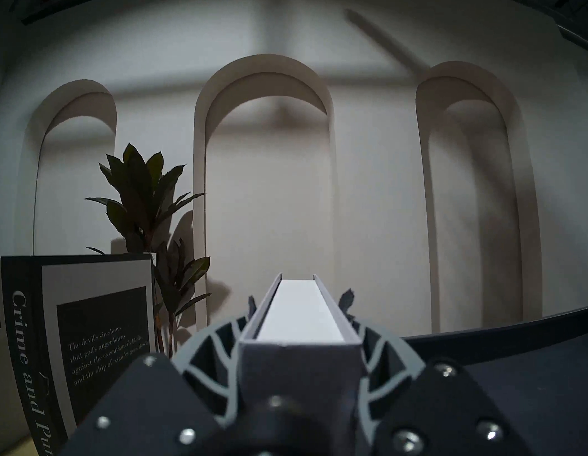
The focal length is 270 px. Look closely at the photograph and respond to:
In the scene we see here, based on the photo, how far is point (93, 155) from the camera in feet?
5.52

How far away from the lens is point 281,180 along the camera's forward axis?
5.518 ft

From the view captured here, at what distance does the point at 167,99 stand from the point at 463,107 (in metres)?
1.93

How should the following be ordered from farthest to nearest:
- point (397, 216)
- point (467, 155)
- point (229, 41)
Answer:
point (467, 155), point (229, 41), point (397, 216)

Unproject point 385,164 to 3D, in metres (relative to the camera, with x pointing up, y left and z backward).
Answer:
(0.353, -0.509, -1.494)

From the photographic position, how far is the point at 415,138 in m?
1.51

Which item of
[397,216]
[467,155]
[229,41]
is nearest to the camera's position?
[397,216]

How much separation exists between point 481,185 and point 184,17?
2.25 m

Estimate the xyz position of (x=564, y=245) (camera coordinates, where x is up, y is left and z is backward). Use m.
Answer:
(-0.100, -1.745, -1.445)

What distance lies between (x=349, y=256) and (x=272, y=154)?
79.3cm

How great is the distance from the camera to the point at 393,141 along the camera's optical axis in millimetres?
1508

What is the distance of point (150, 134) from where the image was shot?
1504 mm

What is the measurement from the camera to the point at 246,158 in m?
1.70

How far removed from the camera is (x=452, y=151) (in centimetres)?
171.0

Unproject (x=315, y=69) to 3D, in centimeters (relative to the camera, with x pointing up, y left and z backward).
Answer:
(93.1, -12.5, -155.0)

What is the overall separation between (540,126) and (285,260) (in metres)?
1.92

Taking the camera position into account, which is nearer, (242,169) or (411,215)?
(411,215)

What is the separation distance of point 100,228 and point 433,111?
2.32 metres

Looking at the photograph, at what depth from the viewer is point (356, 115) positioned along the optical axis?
152.2 centimetres

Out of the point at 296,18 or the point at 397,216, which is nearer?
the point at 397,216

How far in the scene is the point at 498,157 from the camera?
5.594ft

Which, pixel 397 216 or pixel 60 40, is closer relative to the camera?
pixel 397 216

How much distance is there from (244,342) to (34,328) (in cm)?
19.3
